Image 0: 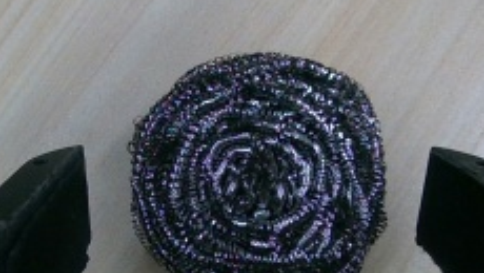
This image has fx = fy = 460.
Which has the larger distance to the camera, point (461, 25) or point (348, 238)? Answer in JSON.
{"estimate": "point (461, 25)"}
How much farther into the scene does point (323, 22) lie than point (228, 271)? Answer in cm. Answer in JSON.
{"estimate_cm": 4.8}
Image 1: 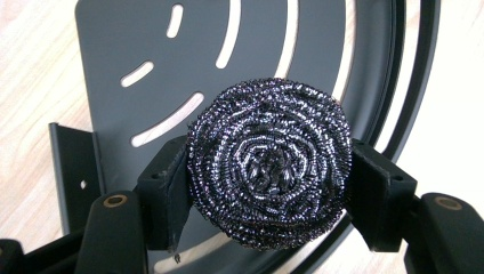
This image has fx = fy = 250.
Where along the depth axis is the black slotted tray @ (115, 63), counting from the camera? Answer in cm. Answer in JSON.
{"estimate_cm": 17.0}
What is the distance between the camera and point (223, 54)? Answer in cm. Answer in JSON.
{"estimate_cm": 17.1}
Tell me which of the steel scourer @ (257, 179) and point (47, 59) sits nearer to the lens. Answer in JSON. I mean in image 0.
{"estimate": "steel scourer @ (257, 179)"}
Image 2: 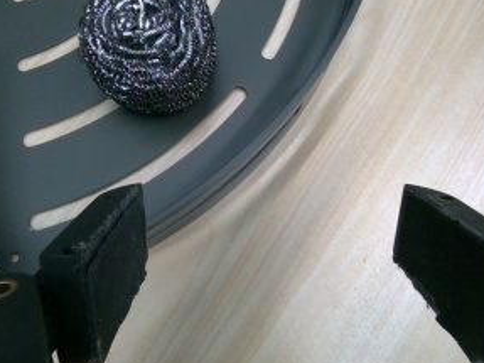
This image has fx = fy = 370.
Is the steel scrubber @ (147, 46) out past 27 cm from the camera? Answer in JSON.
{"estimate": false}
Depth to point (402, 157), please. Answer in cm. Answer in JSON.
{"estimate_cm": 17.9}
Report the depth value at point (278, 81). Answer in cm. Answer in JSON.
{"estimate_cm": 18.5}
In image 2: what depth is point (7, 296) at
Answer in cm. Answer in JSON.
{"estimate_cm": 6.2}
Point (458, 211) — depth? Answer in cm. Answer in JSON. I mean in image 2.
{"estimate_cm": 8.2}
